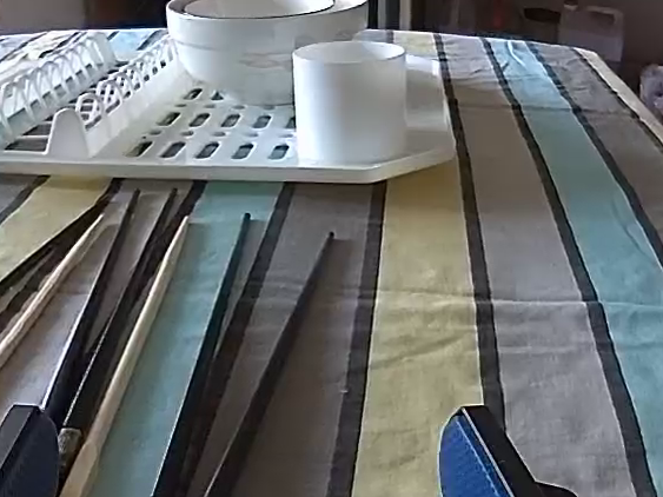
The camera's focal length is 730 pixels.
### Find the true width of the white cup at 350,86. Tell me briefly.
Approximately 64 mm.

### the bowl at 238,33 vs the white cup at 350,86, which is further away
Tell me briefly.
It would be the bowl.

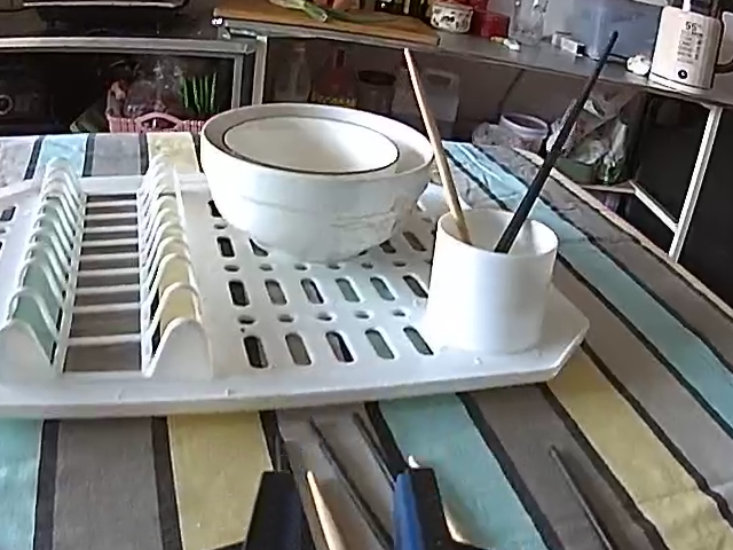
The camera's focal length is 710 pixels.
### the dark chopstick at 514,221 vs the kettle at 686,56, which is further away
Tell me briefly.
It would be the kettle.

